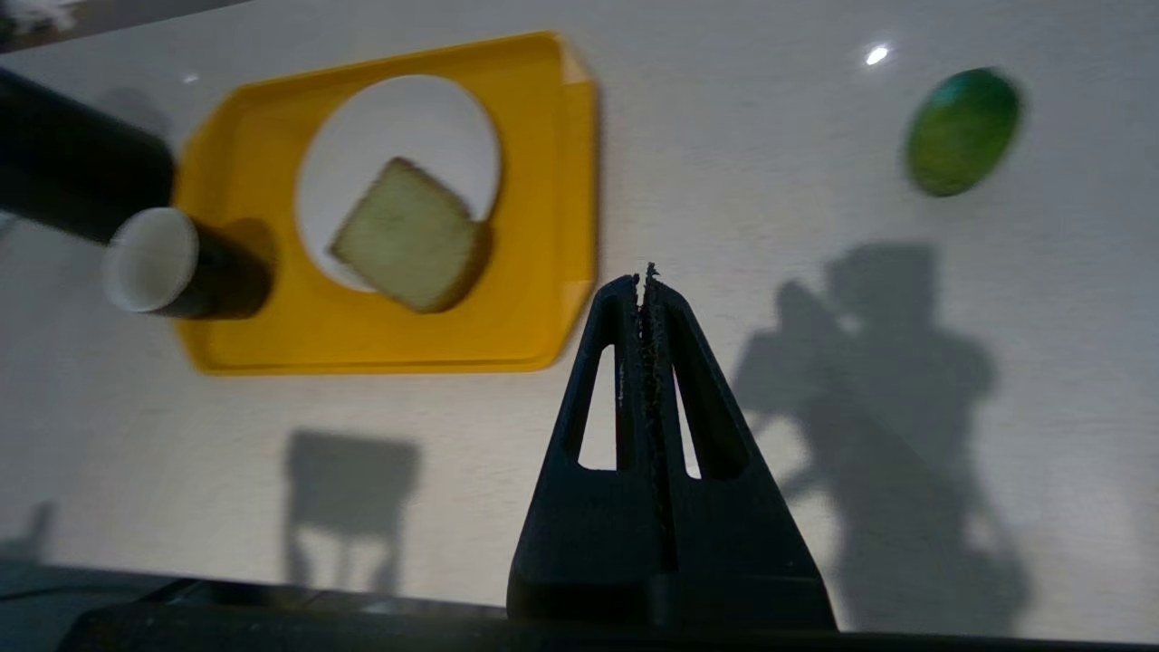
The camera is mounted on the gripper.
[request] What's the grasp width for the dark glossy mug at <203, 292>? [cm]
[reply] 8.1
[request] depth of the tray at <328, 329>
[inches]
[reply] 21.1
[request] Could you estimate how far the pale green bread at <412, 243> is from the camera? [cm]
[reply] 48.5
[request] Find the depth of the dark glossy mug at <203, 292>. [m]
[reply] 0.489
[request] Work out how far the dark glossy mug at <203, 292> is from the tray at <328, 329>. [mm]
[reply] 101
